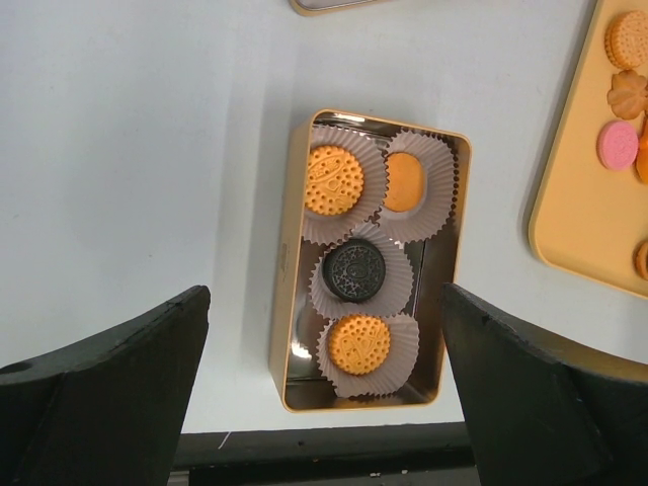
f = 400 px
how far the black cookie from gripper fingers -> ~13.6 centimetres
Depth to the tray seen at (588, 227), please. -> ~36.6 centimetres
